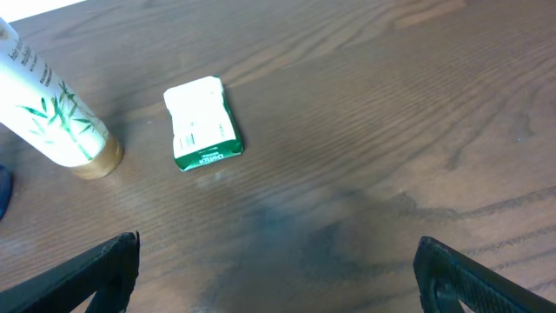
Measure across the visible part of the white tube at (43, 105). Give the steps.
Actual size ≈ 4.8 cm
Edge pixels: (16, 133), (67, 83)
Size in the image = sqrt((67 - 16)^2 + (133 - 83)^2) = 71 px
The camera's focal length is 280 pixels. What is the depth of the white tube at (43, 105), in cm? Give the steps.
Distance = focal length * actual size / size in the image = 280 * 4.8 / 71 = 18.9 cm
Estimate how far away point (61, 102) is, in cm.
20.1
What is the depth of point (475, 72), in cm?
27.6
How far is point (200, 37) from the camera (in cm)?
37.2
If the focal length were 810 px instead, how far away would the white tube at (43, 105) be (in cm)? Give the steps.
Distance = focal length * actual size / size in the image = 810 * 4.8 / 71 = 54.8 cm
